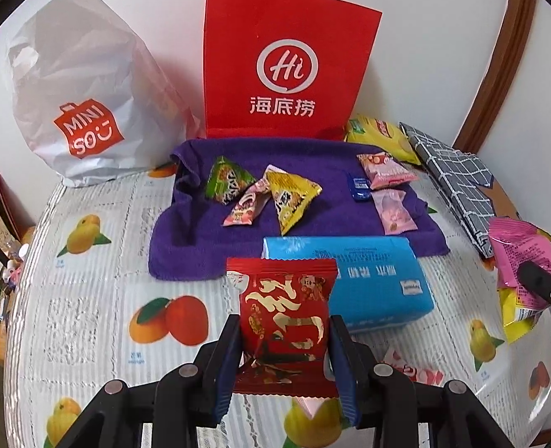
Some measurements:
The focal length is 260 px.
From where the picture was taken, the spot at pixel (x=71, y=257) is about 9.7 in away.
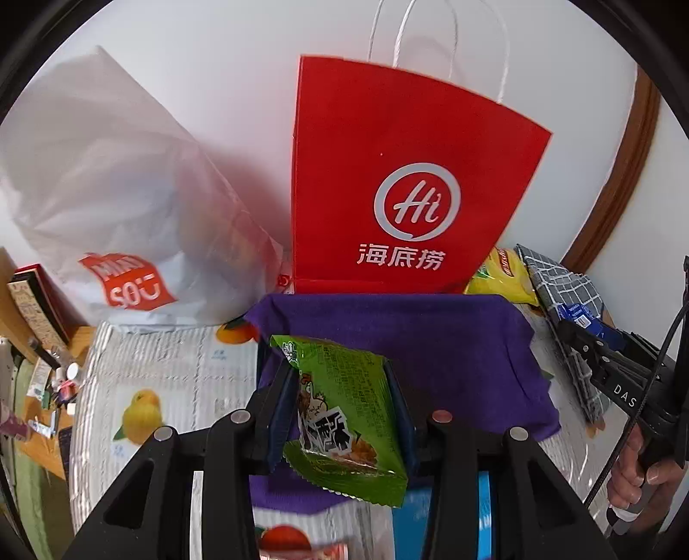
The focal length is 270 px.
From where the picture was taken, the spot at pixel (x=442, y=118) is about 6.2 in away.
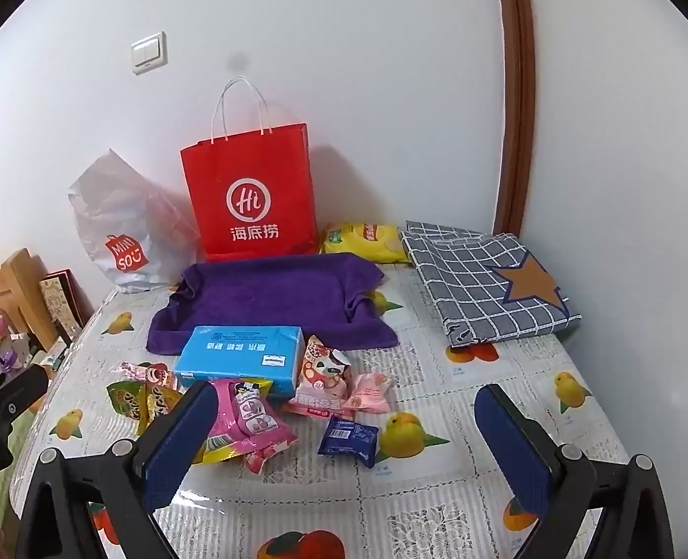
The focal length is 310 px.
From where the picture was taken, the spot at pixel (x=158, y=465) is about 2.4 in away.
